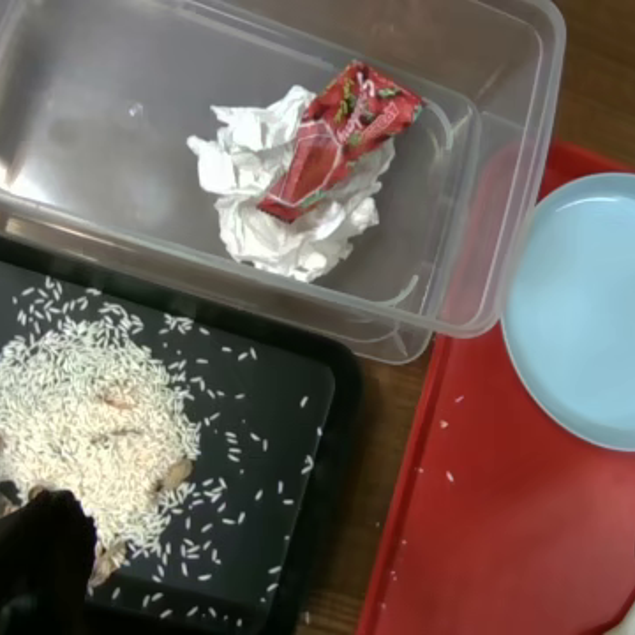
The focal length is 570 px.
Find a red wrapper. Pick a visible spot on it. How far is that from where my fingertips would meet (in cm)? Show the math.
Where the fingertips would meet: pixel (359, 521), depth ≈ 9.5 cm
Red wrapper: pixel (362, 112), depth ≈ 35.1 cm
Forward = object depth − fingertip depth = 35.1 − 9.5 = 25.6 cm
Right of the fingertips ≈ -0.1 cm
Down from the fingertips ≈ -16.1 cm
Total distance = √(forward² + right² + down²) = √(25.6² + (-0.1)² + (-16.1)²) = 30.2 cm
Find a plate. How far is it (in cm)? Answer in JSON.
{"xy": [625, 318], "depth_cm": 39.4}
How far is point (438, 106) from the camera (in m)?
0.383
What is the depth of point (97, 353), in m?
0.326
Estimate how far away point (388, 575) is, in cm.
34.3
